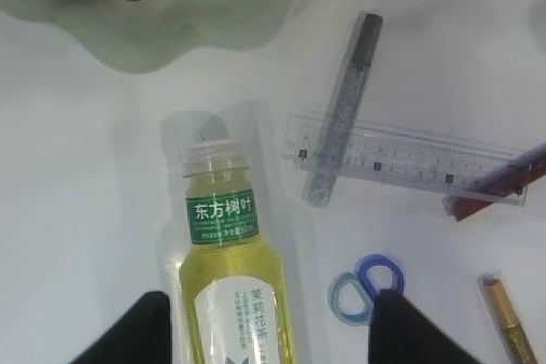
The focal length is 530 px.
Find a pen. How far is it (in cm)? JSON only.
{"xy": [522, 355], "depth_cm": 36.7}
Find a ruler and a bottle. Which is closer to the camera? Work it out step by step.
Ruler: at (417, 159), depth ≈ 36.0 cm
Bottle: at (231, 273), depth ≈ 28.9 cm
Comparison: 28.9 < 36.0
Closer: bottle
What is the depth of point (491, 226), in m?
0.372
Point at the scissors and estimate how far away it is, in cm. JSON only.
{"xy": [360, 280], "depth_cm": 35.7}
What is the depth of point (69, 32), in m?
0.328
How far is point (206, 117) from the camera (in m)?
0.342
